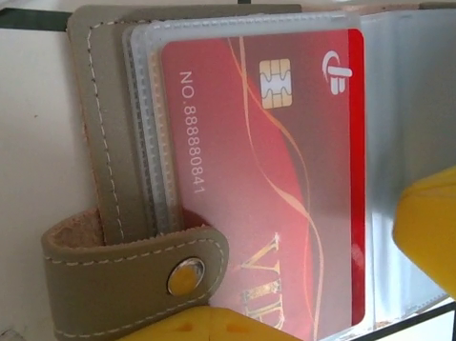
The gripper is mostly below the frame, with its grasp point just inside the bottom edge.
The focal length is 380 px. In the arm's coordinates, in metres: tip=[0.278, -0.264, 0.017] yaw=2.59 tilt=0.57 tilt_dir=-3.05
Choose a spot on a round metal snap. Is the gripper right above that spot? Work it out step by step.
Round metal snap: at (185, 276)
Going straight down, the gripper lands at: (195, 312)
Gap right in the picture: about -0.010 m
Gap up in the picture: about 0.017 m
Picture right, in the arm's axes = (cos(yaw), sin(yaw)) = (cos(2.59), sin(2.59)) = (-0.852, 0.524)
Picture up, in the arm's axes = (-sin(yaw), cos(yaw)) = (-0.524, -0.852)
Move = gap right * picture right + gap up * picture up = -0.010 * (-0.852, 0.524) + 0.017 * (-0.524, -0.852) = (0.000, -0.020) m
Goal = tip + move = (0.278, -0.264) + (0.000, -0.020) = (0.278, -0.284) m
Length of the move = sqrt(0.000^2 + (-0.020)^2) = 0.02000 m
Lined up (within 0.02 m)? 0.02000 >= 0.02, so no
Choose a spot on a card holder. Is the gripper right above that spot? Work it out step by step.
Card holder: at (109, 265)
Going straight down, the gripper lands at: (195, 312)
Gap right in the picture: about -0.027 m
Gap up in the picture: about 0.023 m
Picture right, in the arm's axes = (cos(yaw), sin(yaw)) = (cos(2.59), sin(2.59)) = (-0.852, 0.524)
Picture up, in the arm's axes = (-sin(yaw), cos(yaw)) = (-0.524, -0.852)
Move = gap right * picture right + gap up * picture up = -0.027 * (-0.852, 0.524) + 0.023 * (-0.524, -0.852) = (0.011, -0.034) m
Goal = tip + move = (0.278, -0.264) + (0.011, -0.034) = (0.289, -0.298) m
Length of the move = sqrt(0.011^2 + (-0.034)^2) = 0.036 m
Lined up (within 0.02 m)? 0.036 >= 0.02, so no
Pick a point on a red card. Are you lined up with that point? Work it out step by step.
Red card: at (266, 110)
Going straight down, the gripper lands at: (195, 312)
Gap right in the picture: about 0.012 m
Gap up in the picture: about 0.053 m
Picture right, in the arm's axes = (cos(yaw), sin(yaw)) = (cos(2.59), sin(2.59)) = (-0.852, 0.524)
Picture up, in the arm's axes = (-sin(yaw), cos(yaw)) = (-0.524, -0.852)
Move = gap right * picture right + gap up * picture up = 0.012 * (-0.852, 0.524) + 0.053 * (-0.524, -0.852) = (-0.038, -0.039) m
Goal = tip + move = (0.278, -0.264) + (-0.038, -0.039) = (0.240, -0.303) m
Length of the move = sqrt((-0.038)^2 + (-0.039)^2) = 0.054 m
Lined up (within 0.02 m)? 0.054 >= 0.02, so no
